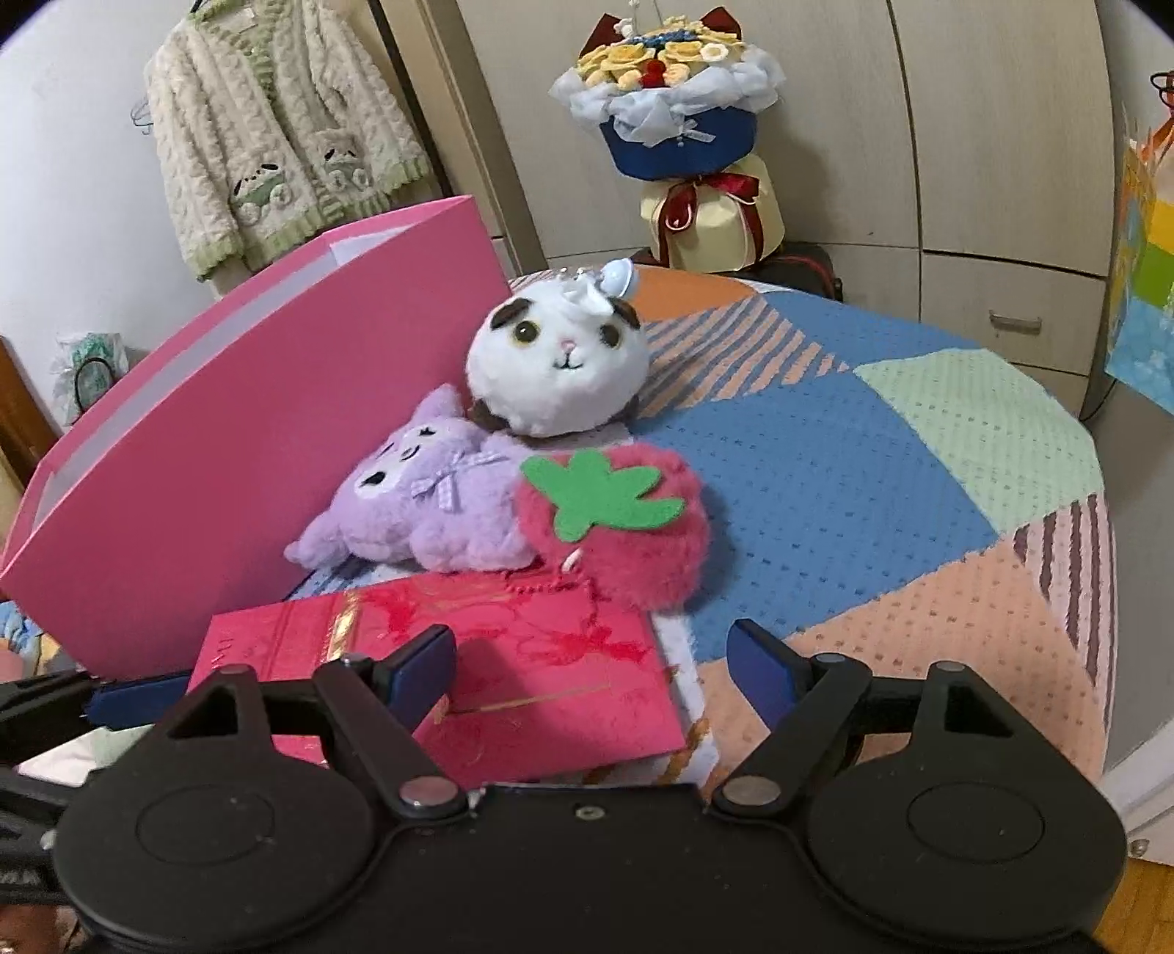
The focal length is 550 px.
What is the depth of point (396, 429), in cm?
25.1
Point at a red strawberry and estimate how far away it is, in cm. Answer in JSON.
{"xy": [624, 528], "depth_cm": 15.5}
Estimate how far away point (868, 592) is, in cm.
16.0
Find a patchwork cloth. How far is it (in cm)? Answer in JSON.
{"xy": [843, 470], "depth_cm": 20.0}
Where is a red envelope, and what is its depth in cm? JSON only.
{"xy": [513, 675], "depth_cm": 15.4}
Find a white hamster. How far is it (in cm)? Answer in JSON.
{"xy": [558, 359], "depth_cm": 20.1}
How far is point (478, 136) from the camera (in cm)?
98.3
